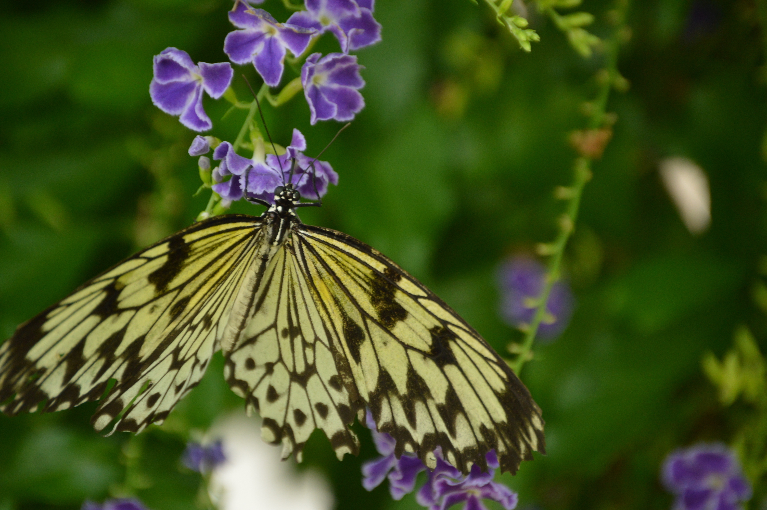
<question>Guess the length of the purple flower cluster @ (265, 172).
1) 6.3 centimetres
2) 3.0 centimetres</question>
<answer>2)</answer>
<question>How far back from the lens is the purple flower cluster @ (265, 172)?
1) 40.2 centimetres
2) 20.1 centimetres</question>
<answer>2)</answer>
